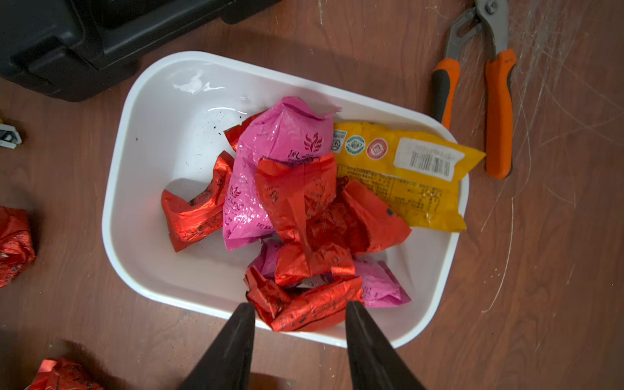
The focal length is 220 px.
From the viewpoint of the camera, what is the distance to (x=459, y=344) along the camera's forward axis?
0.23 metres

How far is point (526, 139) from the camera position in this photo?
0.740 ft

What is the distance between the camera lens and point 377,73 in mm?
216

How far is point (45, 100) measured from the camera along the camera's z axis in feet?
0.66

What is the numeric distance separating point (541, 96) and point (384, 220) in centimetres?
23.4

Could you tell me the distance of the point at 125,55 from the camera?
178mm

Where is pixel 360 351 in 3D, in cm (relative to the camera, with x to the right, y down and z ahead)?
(2.1, 5.2, 7.7)

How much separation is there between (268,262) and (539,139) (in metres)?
0.30

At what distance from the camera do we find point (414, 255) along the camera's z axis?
0.19m

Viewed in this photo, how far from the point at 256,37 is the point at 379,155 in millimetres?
159

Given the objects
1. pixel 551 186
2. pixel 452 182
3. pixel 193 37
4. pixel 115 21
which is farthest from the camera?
pixel 551 186

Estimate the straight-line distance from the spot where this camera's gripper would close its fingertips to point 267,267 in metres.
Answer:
0.07

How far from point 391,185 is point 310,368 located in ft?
0.65

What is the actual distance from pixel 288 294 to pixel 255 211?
60mm

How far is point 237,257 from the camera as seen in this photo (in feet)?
0.70

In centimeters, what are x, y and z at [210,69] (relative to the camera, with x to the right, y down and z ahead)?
(-6.7, -8.3, 15.9)

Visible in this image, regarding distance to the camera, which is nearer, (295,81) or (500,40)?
(295,81)

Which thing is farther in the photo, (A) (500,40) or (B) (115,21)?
(A) (500,40)

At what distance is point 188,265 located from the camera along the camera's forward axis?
0.19 metres

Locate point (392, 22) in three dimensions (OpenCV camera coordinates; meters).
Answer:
(0.089, -0.155, 0.213)

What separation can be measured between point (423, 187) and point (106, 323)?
0.31 metres

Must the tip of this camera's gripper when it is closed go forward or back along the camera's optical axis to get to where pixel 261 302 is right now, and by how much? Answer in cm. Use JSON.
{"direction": "forward", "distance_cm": 4.7}

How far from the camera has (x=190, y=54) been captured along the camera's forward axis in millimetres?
151

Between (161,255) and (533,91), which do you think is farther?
(533,91)

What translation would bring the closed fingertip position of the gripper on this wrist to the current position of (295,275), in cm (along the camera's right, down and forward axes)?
(-0.5, -0.1, 4.5)

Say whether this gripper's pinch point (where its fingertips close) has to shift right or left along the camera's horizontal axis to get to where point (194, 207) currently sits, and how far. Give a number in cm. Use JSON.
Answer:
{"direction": "left", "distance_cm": 9.0}

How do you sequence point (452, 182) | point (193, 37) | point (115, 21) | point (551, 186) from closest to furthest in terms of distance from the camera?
point (452, 182) < point (115, 21) < point (193, 37) < point (551, 186)
